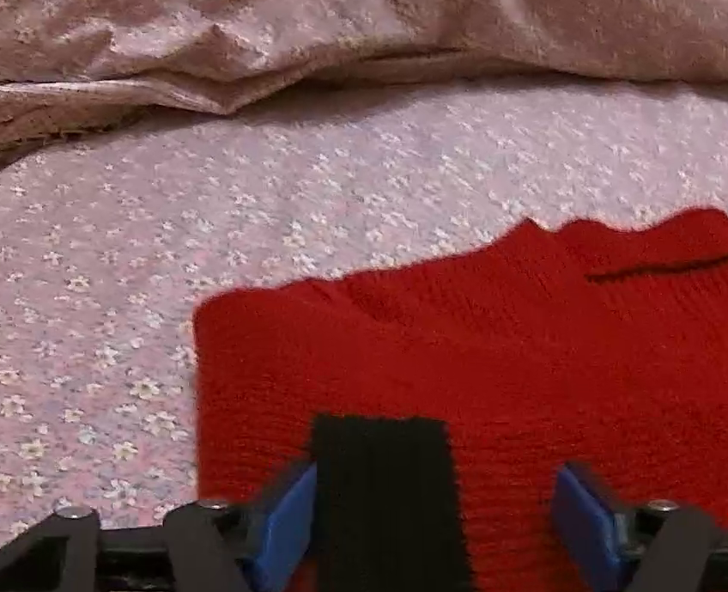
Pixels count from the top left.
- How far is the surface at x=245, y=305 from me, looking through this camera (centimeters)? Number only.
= 21.6
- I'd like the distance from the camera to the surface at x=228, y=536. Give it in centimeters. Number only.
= 10.1
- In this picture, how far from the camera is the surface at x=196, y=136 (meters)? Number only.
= 0.411
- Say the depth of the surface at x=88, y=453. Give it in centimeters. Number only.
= 21.4
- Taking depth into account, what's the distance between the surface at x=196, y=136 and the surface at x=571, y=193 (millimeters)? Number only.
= 242
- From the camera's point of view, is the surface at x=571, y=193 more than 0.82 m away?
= No
